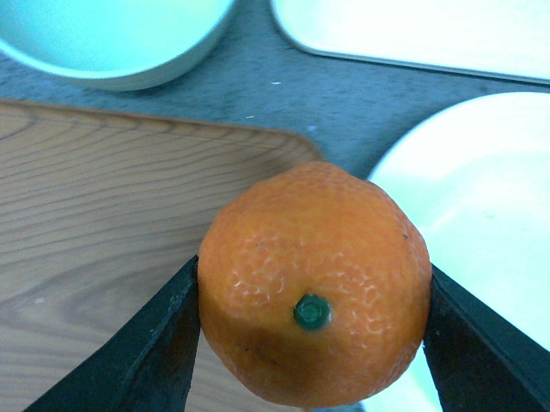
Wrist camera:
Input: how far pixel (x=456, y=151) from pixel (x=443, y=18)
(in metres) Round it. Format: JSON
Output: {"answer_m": 0.10}
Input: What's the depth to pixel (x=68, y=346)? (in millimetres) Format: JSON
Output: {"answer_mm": 180}
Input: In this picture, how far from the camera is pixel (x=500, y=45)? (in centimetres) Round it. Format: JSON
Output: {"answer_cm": 23}
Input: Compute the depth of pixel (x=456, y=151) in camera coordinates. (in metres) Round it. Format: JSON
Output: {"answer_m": 0.19}
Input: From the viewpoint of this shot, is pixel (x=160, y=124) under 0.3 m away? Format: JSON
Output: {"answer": true}
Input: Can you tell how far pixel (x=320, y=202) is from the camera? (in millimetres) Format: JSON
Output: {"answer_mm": 84}
